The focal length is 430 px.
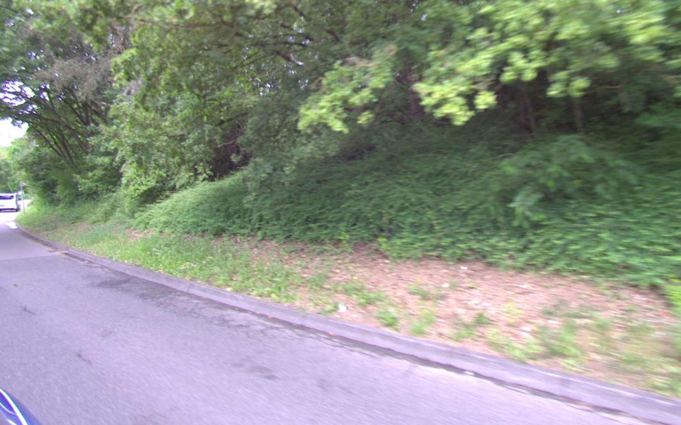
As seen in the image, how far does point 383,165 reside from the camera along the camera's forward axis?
8625 millimetres

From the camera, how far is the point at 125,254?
10380mm

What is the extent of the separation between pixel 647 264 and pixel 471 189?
2.65 metres

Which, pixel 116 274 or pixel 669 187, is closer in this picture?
pixel 669 187

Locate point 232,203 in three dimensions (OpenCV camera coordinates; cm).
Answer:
(-239, -21, 978)

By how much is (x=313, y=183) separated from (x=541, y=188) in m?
4.92

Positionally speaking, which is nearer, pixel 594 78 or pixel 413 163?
pixel 594 78

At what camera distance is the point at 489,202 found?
5.91 metres

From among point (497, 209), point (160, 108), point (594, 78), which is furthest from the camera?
point (160, 108)

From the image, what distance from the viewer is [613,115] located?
7.96 meters

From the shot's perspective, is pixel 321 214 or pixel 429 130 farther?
pixel 429 130

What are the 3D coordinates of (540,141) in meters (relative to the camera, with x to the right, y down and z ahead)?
(3.28, -1.14, 6.92)

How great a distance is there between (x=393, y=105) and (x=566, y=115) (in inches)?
118

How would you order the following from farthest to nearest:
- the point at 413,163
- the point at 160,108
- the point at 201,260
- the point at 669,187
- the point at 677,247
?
the point at 160,108
the point at 201,260
the point at 413,163
the point at 669,187
the point at 677,247

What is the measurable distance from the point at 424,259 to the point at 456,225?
0.66m

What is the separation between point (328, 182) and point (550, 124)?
4505mm

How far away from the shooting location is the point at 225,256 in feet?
28.1

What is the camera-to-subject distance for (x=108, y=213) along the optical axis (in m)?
16.9

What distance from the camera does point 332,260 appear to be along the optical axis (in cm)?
699

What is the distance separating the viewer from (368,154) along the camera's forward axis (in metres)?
10.4

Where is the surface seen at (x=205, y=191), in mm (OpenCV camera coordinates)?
(-3811, -580, 12574)

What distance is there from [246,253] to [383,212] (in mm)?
2532

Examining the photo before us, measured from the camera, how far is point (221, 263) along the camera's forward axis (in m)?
7.75
